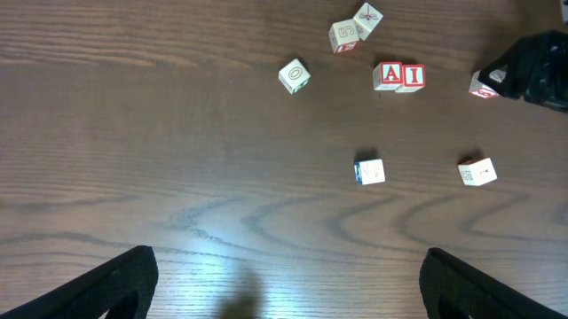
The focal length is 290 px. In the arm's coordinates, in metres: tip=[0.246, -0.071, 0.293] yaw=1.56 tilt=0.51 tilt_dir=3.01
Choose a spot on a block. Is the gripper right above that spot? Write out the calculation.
Block: pixel (295, 75)
Where the gripper would land: (270, 194)
Gap right in the picture: about 0.029 m
Gap up in the picture: about 0.156 m
Picture right, in the arm's axes = (cos(yaw), sin(yaw)) = (cos(1.56), sin(1.56)) = (0.011, 1.000)
Picture up, in the arm's axes = (-sin(yaw), cos(yaw)) = (-1.000, 0.011)
Move = gap right * picture right + gap up * picture up = 0.029 * (0.011, 1.000) + 0.156 * (-1.000, 0.011) = (-0.156, 0.031) m
Goal = tip + move = (0.246, -0.071) + (-0.156, 0.031) = (0.090, -0.040) m
Distance to move = sqrt((-0.156)^2 + 0.031^2) = 0.159 m
Lined up (within 0.02 m)? 0.159 >= 0.02, so no
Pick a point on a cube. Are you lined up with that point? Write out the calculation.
Cube: pixel (343, 36)
Where the gripper would land: (270, 194)
Gap right in the picture: about 0.093 m
Gap up in the picture: about 0.210 m
Picture right, in the arm's axes = (cos(yaw), sin(yaw)) = (cos(1.56), sin(1.56)) = (0.011, 1.000)
Picture up, in the arm's axes = (-sin(yaw), cos(yaw)) = (-1.000, 0.011)
Move = gap right * picture right + gap up * picture up = 0.093 * (0.011, 1.000) + 0.210 * (-1.000, 0.011) = (-0.209, 0.095) m
Goal = tip + move = (0.246, -0.071) + (-0.209, 0.095) = (0.037, 0.024) m
Distance to move = sqrt((-0.209)^2 + 0.095^2) = 0.230 m
Lined up (within 0.02 m)? 0.230 >= 0.02, so no
